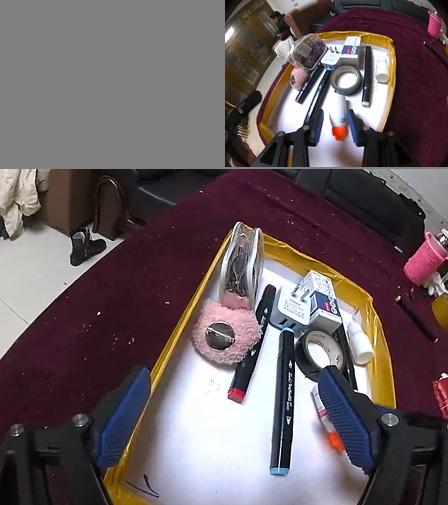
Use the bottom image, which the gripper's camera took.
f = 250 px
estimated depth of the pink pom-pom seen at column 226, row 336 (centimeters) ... 19.6
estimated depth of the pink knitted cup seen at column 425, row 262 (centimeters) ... 52.8
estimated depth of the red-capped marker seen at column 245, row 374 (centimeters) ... 19.9
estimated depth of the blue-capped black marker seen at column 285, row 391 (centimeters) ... 19.9
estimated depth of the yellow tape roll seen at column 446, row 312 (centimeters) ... 48.9
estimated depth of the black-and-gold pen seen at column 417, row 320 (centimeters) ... 42.8
